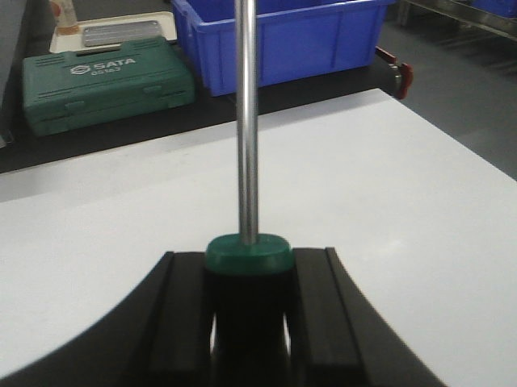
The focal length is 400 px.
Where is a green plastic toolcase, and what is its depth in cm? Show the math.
Location: (73, 92)
Edge pixels: (24, 98), (188, 72)
Apparent size = √((188 − 24)² + (98 − 72)²) = 166 px
Real size ≈ 33.3 cm
Distance = focal length × real size / apparent size = 400 × 33.3 / 166 = 80.2 cm
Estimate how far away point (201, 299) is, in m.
0.086
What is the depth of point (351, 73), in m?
1.034
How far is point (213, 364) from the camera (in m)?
0.092
